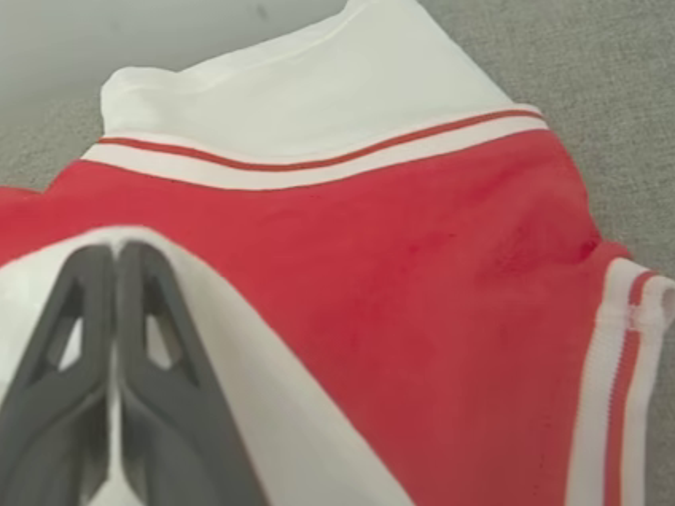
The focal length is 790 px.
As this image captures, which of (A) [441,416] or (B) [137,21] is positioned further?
(B) [137,21]

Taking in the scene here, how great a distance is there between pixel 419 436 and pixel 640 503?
0.045m

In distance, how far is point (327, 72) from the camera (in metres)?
0.291

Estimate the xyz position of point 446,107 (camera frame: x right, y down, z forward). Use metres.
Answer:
(0.033, -0.045, 0.255)

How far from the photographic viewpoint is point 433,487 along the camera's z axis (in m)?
0.189

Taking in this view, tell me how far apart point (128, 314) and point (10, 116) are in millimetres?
290

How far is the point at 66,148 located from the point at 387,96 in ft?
0.431

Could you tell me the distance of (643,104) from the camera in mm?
244

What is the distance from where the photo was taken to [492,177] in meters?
0.230

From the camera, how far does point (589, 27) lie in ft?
0.887

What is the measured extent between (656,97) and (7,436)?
221 mm

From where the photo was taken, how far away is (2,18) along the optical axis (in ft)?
1.459

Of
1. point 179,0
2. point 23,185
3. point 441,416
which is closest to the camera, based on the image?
point 441,416

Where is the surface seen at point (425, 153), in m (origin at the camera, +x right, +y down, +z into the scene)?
(0.025, -0.029, 0.242)

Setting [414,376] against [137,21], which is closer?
[414,376]

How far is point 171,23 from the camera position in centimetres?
46.1

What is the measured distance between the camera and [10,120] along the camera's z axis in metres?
0.337

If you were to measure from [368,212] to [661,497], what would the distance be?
0.320ft

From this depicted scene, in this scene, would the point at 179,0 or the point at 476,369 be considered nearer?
the point at 476,369

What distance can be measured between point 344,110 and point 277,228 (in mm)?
53

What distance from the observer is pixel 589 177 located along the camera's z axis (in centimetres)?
23.3

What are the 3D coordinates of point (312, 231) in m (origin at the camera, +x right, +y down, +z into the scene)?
(-0.008, -0.006, 0.239)

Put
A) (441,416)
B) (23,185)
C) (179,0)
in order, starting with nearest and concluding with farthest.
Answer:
1. (441,416)
2. (23,185)
3. (179,0)
